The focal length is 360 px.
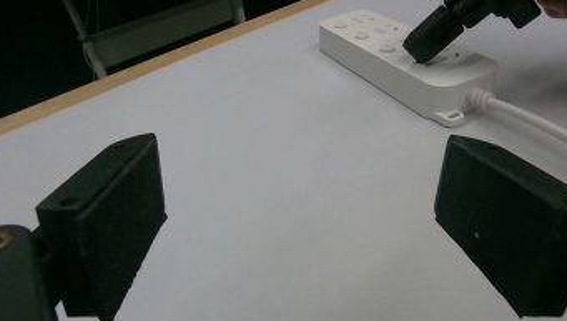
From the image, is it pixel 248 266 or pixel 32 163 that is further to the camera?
pixel 32 163

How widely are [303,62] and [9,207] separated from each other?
32.0cm

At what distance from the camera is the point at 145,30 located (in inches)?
50.22

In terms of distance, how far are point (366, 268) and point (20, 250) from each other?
6.60 inches

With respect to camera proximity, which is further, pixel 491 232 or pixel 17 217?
pixel 17 217

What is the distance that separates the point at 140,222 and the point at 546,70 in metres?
0.386

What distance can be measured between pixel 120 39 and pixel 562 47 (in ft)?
4.195

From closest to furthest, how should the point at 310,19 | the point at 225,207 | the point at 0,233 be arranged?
the point at 0,233 < the point at 225,207 < the point at 310,19

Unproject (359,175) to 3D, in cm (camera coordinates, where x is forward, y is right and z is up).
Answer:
(25.7, 5.4, -1.1)

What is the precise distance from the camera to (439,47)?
290 mm

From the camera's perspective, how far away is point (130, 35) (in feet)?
4.165

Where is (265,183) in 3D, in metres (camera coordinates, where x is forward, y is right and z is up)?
(0.262, -0.014, -0.017)

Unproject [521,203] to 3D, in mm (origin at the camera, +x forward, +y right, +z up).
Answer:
(79, 52, -9)

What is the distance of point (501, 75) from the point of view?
343mm

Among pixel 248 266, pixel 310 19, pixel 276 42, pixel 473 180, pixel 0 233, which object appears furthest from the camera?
pixel 310 19

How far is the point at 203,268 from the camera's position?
20.8 cm

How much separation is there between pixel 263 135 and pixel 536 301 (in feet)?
0.821

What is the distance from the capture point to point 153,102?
0.388m

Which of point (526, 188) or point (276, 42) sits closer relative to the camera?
point (526, 188)

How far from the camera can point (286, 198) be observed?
24.7cm

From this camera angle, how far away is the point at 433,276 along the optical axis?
18.8 cm

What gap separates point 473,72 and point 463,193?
0.753ft

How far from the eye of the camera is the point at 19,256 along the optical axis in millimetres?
62
